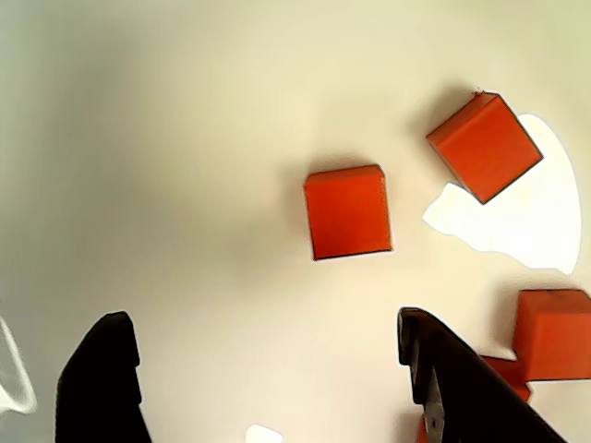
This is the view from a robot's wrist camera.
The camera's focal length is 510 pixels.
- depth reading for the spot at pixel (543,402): 16 cm
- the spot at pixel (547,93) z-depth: 14 cm
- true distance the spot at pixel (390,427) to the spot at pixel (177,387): 8 cm
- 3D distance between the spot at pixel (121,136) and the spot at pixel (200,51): 4 cm
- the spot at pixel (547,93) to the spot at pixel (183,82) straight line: 11 cm
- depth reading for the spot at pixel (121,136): 15 cm
